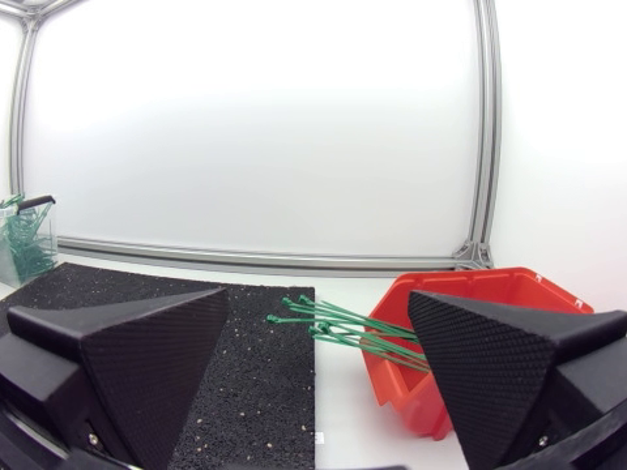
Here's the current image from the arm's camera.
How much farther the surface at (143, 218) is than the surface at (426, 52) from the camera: 11.1cm.
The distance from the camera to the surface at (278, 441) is 21.8cm.
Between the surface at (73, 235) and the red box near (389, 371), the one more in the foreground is the red box near (389, 371).
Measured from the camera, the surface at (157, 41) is 51.5cm away.
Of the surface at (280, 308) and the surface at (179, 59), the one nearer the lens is the surface at (280, 308).
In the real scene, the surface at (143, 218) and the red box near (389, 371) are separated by 64.0cm, point to point.
